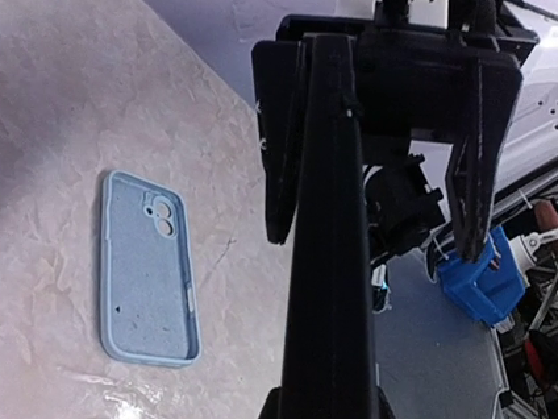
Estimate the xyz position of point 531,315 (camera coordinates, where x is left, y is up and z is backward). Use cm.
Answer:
(-210.2, -93.3, -346.8)

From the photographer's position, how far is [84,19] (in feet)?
1.400

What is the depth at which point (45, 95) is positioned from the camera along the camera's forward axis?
341mm

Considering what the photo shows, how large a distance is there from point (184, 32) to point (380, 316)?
0.477 meters

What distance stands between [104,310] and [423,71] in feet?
0.786

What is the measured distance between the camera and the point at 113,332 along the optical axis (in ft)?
0.942

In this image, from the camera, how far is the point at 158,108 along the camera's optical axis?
45.3cm

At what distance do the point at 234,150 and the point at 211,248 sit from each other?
0.153 meters

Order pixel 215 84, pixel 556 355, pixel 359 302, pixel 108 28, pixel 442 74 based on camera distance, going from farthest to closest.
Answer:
pixel 556 355
pixel 215 84
pixel 108 28
pixel 442 74
pixel 359 302

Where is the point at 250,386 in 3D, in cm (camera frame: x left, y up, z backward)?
(2.4, -14.1, -35.5)

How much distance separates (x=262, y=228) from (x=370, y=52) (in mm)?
327

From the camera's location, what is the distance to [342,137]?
91 millimetres

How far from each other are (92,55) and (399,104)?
33.9cm

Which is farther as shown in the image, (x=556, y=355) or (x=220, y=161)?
(x=556, y=355)

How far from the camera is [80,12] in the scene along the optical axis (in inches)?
16.84

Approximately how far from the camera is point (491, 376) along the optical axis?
0.763 metres

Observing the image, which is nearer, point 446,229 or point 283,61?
point 283,61

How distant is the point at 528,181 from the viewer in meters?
0.696

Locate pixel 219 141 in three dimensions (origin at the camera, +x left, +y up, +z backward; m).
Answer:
(0.066, 0.074, -0.506)

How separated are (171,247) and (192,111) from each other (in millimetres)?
189

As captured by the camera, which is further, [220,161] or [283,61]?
[220,161]

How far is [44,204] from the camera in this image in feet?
0.972

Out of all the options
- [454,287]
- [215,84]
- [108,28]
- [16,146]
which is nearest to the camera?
[16,146]
